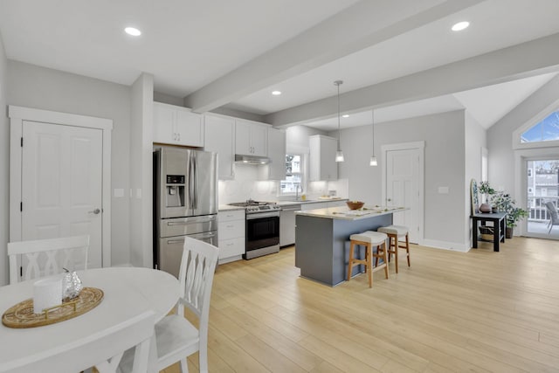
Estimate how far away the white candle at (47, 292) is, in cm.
121.9
